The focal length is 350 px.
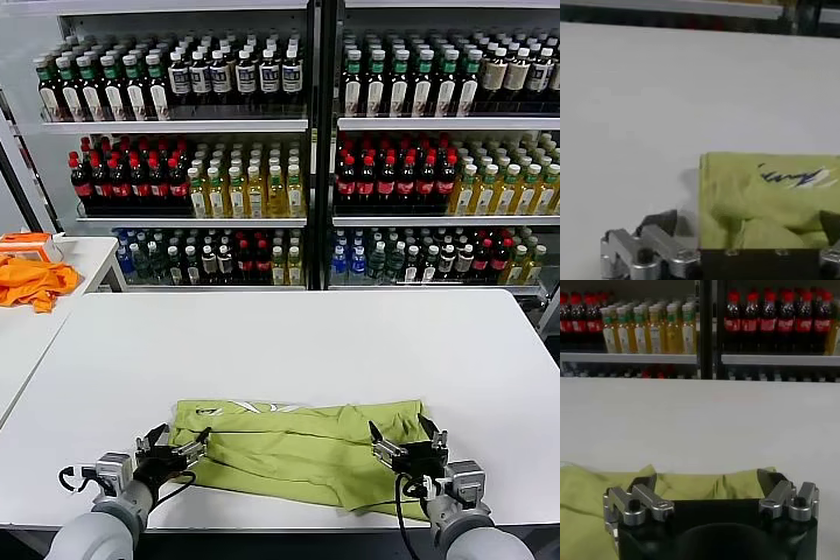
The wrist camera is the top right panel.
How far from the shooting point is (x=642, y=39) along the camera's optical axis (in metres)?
0.52

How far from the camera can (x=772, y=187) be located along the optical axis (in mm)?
250

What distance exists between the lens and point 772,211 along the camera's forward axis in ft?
0.77

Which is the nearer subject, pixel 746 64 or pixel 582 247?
pixel 582 247

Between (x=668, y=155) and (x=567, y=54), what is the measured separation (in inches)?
9.61

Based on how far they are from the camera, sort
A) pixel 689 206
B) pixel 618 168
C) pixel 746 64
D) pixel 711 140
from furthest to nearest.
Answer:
1. pixel 746 64
2. pixel 711 140
3. pixel 618 168
4. pixel 689 206

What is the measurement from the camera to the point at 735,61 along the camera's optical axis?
0.47 m

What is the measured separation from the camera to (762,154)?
0.29 metres

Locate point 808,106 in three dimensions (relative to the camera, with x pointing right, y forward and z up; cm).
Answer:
(12.1, 38.1, 3.7)

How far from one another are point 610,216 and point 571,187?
42mm

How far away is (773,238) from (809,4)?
87.3 cm

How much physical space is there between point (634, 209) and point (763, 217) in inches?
3.47

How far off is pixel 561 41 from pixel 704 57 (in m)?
0.20

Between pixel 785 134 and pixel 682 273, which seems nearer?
pixel 682 273

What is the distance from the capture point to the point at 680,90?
15.51 inches

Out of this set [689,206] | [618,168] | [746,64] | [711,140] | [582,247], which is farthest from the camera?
[746,64]

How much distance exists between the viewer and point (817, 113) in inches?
14.63

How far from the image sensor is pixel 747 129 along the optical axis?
33.8 centimetres

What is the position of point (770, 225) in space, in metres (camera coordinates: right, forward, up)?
(0.047, 0.230, -0.056)

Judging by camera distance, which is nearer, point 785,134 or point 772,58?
point 785,134

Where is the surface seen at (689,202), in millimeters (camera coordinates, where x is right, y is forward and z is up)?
(-7, 254, -45)

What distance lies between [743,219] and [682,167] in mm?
74

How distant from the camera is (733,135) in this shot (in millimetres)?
327
